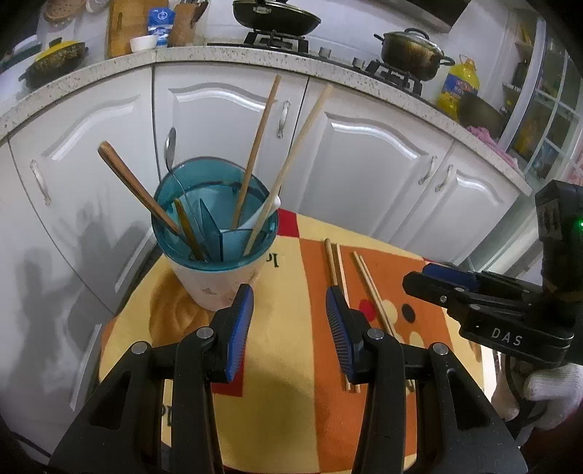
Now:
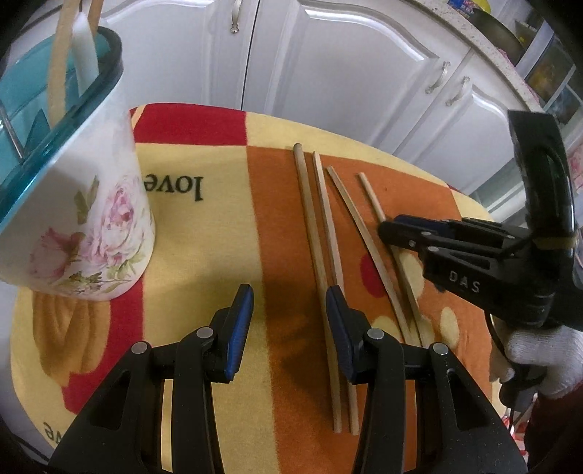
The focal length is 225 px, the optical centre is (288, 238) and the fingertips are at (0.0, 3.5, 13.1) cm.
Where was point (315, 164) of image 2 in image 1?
[337, 251]
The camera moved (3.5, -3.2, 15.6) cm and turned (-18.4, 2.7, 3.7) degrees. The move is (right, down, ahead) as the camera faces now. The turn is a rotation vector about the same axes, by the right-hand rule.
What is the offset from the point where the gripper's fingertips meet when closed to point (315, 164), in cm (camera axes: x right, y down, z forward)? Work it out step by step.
Match in image 1: (337, 251)
Lens distortion: too large to triangulate
Estimated depth ≈ 19.4 cm
Right of the camera ≈ 2.4 cm
Down from the camera ≈ -6.7 cm
Offset = (right, down, depth) − fingertips = (2.4, -6.7, 19.4) − (0.0, 3.5, 13.1) = (2.4, -10.2, 6.3) cm
Between the fingers? no
